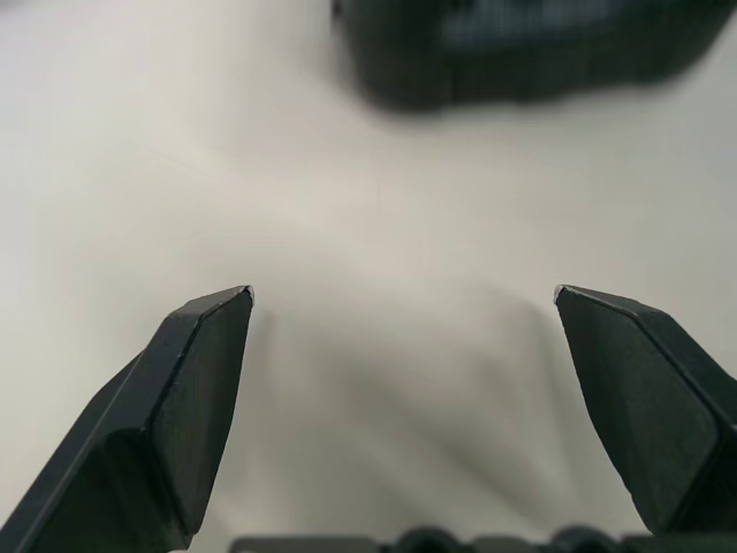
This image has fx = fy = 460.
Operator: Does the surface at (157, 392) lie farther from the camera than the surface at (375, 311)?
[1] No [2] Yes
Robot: [1] No
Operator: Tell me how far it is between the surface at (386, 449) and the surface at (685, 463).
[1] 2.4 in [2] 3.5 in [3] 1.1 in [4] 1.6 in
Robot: [1] 2.4 in
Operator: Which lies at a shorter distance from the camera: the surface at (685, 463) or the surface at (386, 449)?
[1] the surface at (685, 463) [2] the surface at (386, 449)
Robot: [1] the surface at (685, 463)
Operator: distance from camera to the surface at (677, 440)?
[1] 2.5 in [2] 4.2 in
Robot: [1] 2.5 in
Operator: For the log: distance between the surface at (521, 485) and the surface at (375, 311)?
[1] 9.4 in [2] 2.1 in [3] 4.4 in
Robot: [2] 2.1 in
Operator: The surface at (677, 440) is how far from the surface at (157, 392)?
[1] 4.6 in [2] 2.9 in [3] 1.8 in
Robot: [2] 2.9 in
